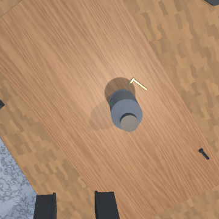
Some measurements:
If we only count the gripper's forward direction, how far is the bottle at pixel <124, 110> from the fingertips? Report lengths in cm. 28.5 centimetres.
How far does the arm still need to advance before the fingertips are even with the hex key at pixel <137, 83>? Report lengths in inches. 15.2 inches.
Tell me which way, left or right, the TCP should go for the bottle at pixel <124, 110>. Right.
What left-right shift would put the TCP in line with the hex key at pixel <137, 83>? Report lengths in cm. Right 14.0 centimetres.
